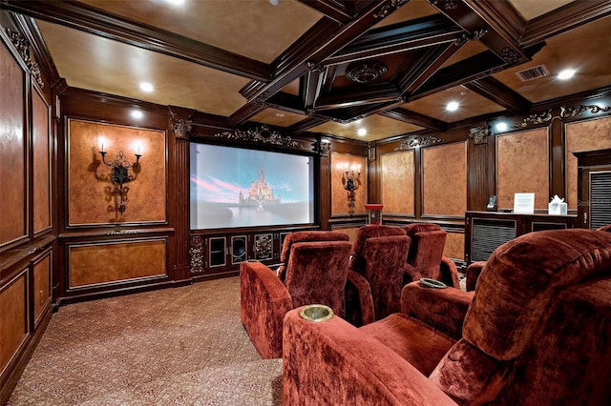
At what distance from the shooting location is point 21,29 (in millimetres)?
2025

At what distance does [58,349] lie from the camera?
225 centimetres

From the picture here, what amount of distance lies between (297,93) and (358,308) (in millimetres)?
2782

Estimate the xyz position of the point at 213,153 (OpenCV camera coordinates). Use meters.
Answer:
(-1.56, -0.83, 4.52)

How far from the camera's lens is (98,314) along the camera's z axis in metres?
2.96

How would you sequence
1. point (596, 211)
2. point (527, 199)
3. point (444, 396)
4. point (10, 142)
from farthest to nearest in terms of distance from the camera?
point (527, 199) > point (596, 211) > point (10, 142) > point (444, 396)

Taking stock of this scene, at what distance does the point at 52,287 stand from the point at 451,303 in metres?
3.98

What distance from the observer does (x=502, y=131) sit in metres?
4.33

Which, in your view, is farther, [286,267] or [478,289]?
[286,267]

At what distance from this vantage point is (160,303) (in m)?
3.30

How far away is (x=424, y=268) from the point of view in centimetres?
280

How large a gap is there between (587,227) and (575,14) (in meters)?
2.25

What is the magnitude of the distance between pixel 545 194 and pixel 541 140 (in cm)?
81

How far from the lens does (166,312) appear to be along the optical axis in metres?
3.03

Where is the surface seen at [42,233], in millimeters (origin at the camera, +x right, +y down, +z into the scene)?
(-2610, 308, 2645)

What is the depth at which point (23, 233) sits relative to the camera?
2107 mm

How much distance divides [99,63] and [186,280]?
2.96 meters

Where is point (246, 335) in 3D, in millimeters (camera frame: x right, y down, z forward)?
(-549, 1246, 2494)

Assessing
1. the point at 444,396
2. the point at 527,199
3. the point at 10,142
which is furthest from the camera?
the point at 527,199

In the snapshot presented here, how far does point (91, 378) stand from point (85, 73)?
2.99 metres

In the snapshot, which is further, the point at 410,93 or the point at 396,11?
the point at 410,93

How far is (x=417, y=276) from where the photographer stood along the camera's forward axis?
2.62 meters
